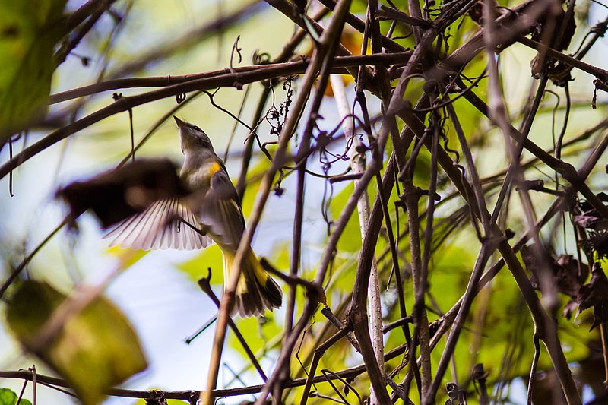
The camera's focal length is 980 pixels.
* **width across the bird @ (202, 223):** 7.5 cm.
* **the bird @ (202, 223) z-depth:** 51.5 cm.
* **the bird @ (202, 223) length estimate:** 12.0 cm.
